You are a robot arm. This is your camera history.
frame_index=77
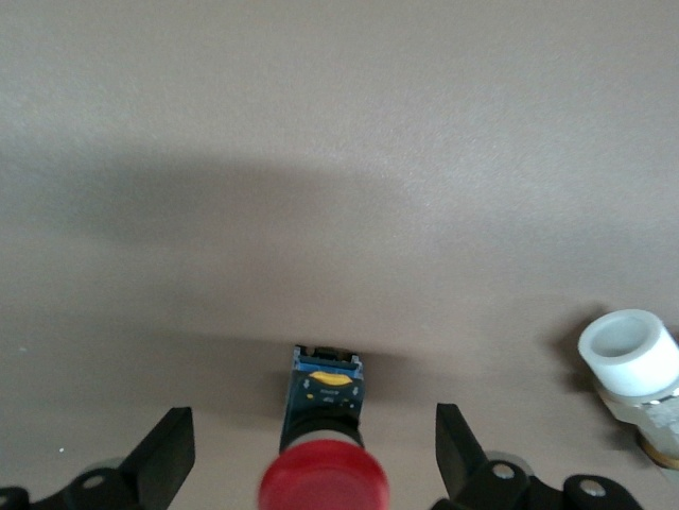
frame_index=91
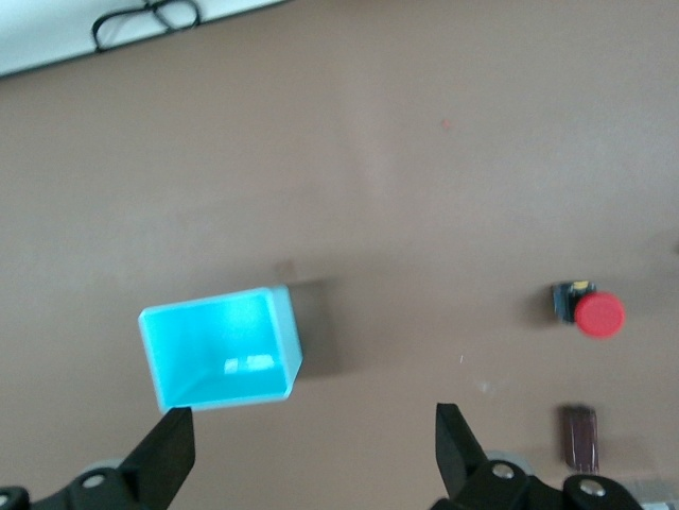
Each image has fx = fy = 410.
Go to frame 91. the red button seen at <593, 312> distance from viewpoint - 34.2 centimeters
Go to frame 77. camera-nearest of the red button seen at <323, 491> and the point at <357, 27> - The red button seen at <323, 491>
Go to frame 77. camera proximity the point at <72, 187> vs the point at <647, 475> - The point at <72, 187>
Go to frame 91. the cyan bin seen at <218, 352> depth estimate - 48.3 centimeters
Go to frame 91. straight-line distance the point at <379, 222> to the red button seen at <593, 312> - 21.3 centimeters
